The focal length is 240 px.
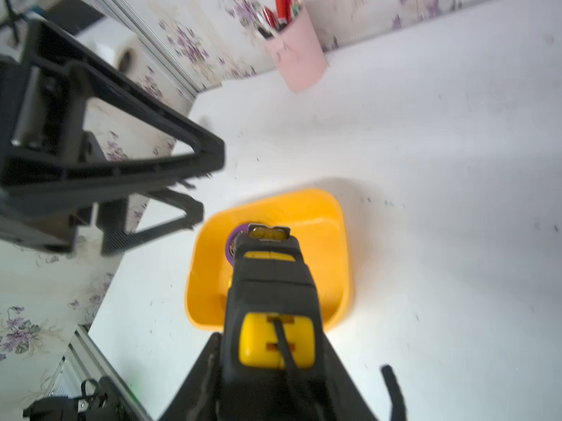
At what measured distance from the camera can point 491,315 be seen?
0.240 metres

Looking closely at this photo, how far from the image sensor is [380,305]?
28.4cm

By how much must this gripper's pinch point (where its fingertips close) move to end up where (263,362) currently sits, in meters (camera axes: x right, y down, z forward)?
(0.002, -0.011, -0.030)

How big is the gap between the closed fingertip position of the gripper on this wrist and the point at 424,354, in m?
0.231

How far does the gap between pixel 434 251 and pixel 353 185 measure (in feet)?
0.423

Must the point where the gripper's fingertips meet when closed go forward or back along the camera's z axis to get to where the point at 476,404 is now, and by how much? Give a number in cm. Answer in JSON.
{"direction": "forward", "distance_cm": 12.7}

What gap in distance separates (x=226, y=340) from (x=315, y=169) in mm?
359

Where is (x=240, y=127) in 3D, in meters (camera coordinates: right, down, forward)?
(-0.100, -0.186, 0.560)

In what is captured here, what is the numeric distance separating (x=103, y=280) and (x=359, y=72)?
777mm

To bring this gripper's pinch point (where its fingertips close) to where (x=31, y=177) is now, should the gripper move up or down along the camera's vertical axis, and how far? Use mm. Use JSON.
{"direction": "up", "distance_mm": 62}

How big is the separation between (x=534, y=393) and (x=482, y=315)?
5.8cm

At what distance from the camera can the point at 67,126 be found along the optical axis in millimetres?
85

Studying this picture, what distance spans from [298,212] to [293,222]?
0.021 meters

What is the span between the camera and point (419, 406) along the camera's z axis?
23.7cm

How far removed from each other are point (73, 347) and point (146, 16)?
809 millimetres

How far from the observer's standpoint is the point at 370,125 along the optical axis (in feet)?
1.271

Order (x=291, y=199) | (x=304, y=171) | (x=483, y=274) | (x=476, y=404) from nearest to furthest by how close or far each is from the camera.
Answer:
(x=476, y=404)
(x=483, y=274)
(x=291, y=199)
(x=304, y=171)

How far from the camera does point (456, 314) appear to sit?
25.1 cm

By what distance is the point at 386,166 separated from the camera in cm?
34.7

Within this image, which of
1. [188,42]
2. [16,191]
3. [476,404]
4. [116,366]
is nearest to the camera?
[16,191]

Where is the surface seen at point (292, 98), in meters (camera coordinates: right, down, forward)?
(0.022, -0.223, 0.508)

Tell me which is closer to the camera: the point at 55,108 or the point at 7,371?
the point at 55,108

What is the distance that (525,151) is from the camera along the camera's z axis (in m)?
0.280

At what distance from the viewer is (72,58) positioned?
0.287 ft

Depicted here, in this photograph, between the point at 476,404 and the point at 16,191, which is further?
the point at 476,404

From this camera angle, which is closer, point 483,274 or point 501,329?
point 501,329

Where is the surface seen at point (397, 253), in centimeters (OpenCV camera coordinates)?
(13.8, 4.8, 29.8)
